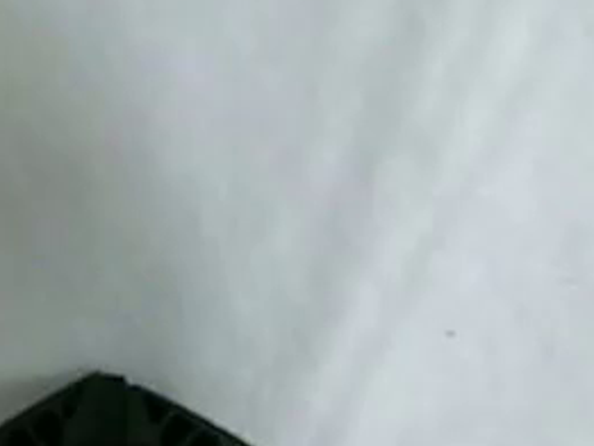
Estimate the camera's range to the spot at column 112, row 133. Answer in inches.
It's 4.5in away.
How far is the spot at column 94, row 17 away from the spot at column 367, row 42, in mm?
Looks like 29mm.
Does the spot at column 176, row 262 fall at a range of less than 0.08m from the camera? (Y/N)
N
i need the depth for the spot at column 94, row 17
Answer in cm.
Around 11.0cm.
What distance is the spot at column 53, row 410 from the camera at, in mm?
113mm.
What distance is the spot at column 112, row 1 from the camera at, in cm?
Roughly 11.0cm.
